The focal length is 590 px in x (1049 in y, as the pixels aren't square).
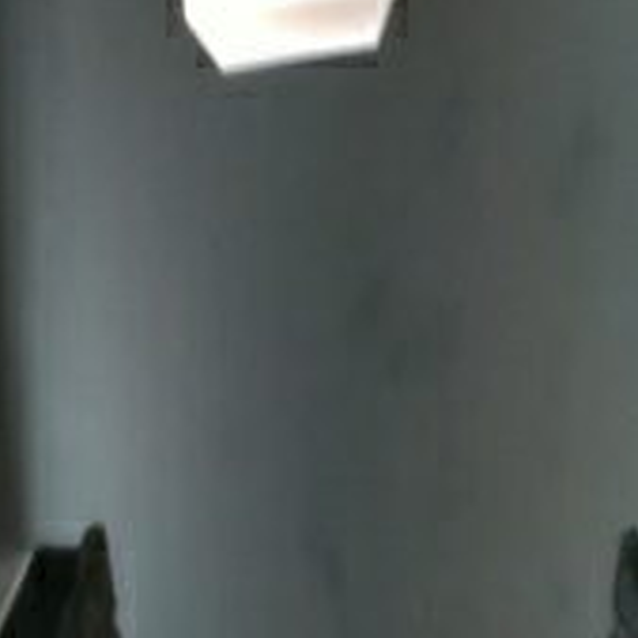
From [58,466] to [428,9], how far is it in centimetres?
11.0

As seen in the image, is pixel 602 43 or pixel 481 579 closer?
pixel 602 43

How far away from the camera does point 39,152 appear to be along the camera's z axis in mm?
138

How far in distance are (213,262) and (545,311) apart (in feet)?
0.265

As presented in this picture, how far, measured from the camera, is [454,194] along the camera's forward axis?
14.0cm

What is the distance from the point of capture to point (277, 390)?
0.149 metres

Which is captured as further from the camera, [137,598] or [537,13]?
[137,598]

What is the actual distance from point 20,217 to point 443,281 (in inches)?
3.96

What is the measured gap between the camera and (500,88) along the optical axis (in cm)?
13.5

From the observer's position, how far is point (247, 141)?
0.451 ft

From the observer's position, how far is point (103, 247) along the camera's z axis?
142 millimetres

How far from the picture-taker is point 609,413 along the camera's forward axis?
0.493 ft

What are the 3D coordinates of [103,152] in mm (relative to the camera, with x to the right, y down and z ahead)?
(-50, -22, 138)

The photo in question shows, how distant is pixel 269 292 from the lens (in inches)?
5.68

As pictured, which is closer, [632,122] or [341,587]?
[632,122]

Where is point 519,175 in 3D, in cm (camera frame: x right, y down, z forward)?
(4.7, -1.9, 13.9)

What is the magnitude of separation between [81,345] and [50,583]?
0.252ft

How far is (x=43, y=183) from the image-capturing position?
0.457ft

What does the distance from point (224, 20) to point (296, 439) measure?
2.82 inches

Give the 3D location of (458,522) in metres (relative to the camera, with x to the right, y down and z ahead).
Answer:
(0.036, 0.030, 0.156)

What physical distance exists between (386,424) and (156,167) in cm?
6.6
